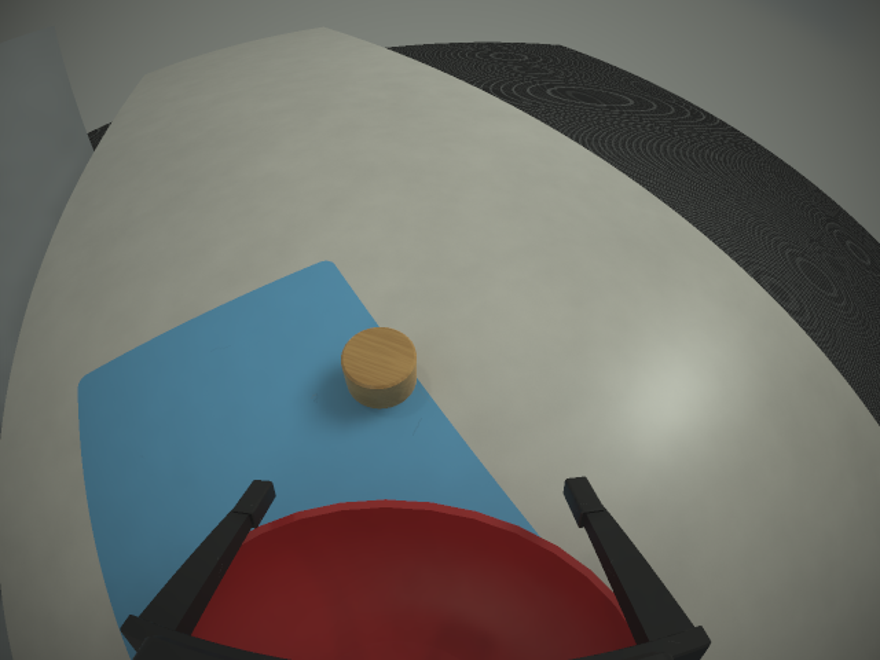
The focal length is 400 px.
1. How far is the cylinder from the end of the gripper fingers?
3.5 inches
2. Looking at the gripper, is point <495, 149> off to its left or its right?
right
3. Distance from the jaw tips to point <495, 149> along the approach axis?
13.6 inches
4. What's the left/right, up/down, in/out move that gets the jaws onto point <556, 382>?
right: 3.0 inches, up: 0.0 inches, forward: 4.2 inches
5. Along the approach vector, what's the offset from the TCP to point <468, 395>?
3.9 inches
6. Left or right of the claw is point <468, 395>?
right
